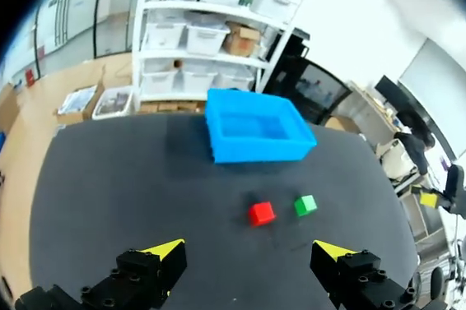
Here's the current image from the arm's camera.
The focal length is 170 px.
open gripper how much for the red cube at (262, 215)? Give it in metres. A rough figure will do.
Around 0.04 meters

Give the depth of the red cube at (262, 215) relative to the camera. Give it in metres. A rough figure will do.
Around 0.27 meters

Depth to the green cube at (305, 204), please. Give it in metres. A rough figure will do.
Around 0.32 meters

